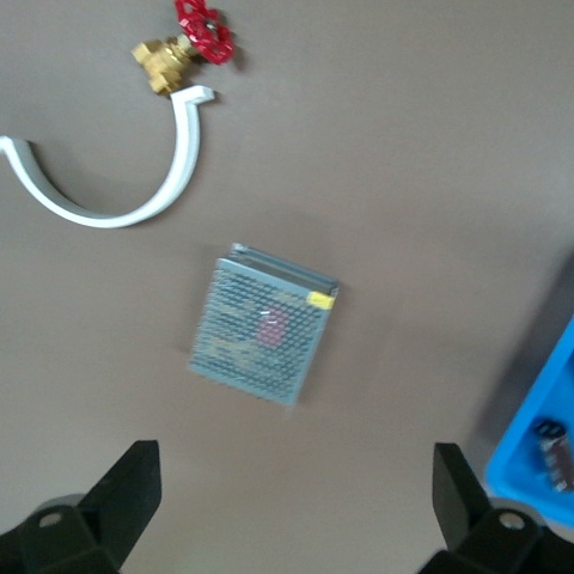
Turning the image 90 degrees counterclockwise, in which half would the electrolytic capacitor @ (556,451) land, bottom or top?
[a] bottom
[b] top
=> b
If the white curved bracket were pushed sideways until it fit snugly against the electrolytic capacitor, which way would it travel in the photo, left or right?
[a] right
[b] left
=> a
Scanning the photo from top to bottom, which of the electrolytic capacitor or the white curved bracket would you reach last?
[a] the electrolytic capacitor
[b] the white curved bracket
=> a
Suppose the white curved bracket is slid to the left in the camera's view while the gripper stays still. Relative to the gripper, is the white curved bracket moving toward it or away from it?
[a] away from it
[b] toward it
=> a
